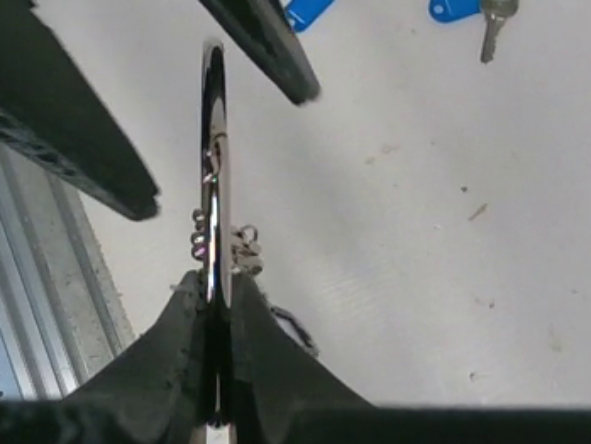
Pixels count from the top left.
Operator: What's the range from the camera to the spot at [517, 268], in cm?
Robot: 41.2
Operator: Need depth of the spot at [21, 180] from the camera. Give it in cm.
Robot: 46.0
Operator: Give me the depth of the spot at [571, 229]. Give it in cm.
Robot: 41.3
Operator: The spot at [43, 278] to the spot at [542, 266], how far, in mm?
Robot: 325
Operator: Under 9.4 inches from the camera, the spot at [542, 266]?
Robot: no
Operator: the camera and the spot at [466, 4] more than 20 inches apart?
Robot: no
